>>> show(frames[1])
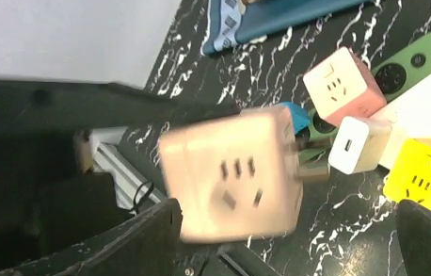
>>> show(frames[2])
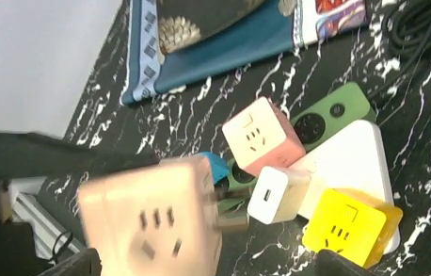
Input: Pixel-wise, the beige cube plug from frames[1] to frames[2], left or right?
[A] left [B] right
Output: [A]
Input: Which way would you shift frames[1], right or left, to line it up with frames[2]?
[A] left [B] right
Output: [A]
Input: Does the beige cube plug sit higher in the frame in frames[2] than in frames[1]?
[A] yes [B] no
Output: [B]
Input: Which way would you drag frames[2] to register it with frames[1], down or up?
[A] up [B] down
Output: [A]
